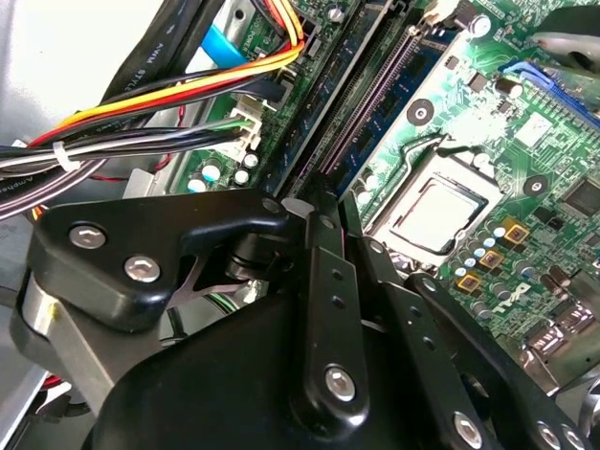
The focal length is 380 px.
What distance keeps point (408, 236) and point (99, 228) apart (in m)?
0.15

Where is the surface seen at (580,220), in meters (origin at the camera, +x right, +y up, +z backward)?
(0.149, 0.002, -0.199)

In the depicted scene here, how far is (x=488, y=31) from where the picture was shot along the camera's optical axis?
148mm

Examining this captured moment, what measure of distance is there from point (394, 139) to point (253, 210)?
8.8 cm

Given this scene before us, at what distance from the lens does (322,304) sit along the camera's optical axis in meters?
0.08

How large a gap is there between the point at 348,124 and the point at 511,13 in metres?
0.07

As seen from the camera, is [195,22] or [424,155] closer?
[195,22]

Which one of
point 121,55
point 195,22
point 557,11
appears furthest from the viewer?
point 121,55

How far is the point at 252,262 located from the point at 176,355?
5.0cm

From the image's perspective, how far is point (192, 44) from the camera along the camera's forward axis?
4.08 inches

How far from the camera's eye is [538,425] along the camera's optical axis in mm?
81

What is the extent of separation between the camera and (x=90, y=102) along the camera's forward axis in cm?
16.9

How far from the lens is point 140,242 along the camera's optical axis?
0.08 metres

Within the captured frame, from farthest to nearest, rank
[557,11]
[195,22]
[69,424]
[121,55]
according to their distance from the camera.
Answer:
[69,424] → [121,55] → [557,11] → [195,22]

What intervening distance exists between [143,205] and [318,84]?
8.9cm

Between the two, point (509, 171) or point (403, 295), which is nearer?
point (403, 295)

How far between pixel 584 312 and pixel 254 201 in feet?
0.74

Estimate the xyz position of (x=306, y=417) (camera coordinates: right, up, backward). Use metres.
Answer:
(0.001, -0.032, -0.063)

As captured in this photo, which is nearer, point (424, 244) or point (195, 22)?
point (195, 22)

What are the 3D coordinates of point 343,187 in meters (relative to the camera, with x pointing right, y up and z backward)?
(0.018, 0.016, -0.159)

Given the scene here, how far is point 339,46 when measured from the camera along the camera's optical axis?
140 millimetres

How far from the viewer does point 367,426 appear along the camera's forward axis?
0.223 ft

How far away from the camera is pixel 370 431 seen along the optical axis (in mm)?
67
